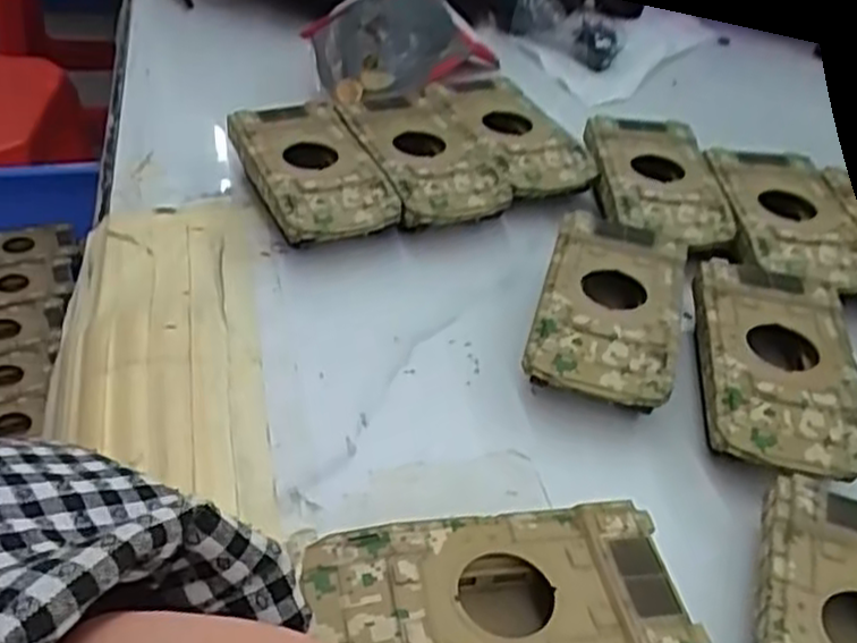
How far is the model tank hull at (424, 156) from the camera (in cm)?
38.6
